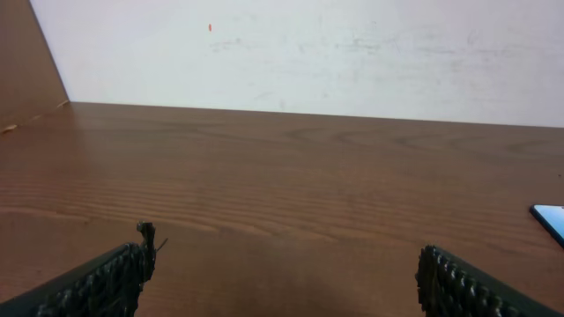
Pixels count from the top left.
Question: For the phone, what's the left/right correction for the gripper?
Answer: 32.5cm to the right

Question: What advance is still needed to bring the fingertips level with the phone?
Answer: 21.2cm

